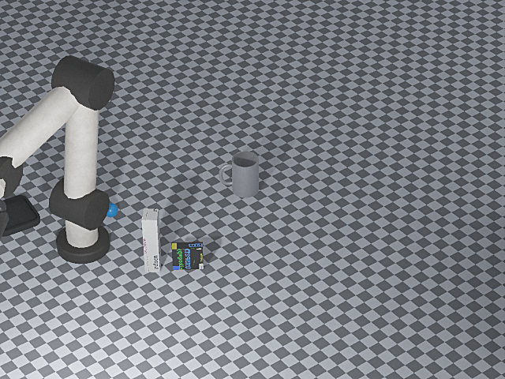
> What depth would a depth sensor at the camera report for the box at x=151, y=240? Round it. Write numbers in words.
three hundred sixty-five centimetres
> Straight-line distance, the surface at x=254, y=54 to the mug at x=243, y=174? Round it. Write numbers in words.
seventy-four centimetres
> How much distance separates the camera from the surface at x=20, y=230? Round it. Write numbers in words.
three hundred eighty-five centimetres
> distance camera the surface at x=81, y=167
Round it. Write numbers in words.
three hundred sixty-one centimetres
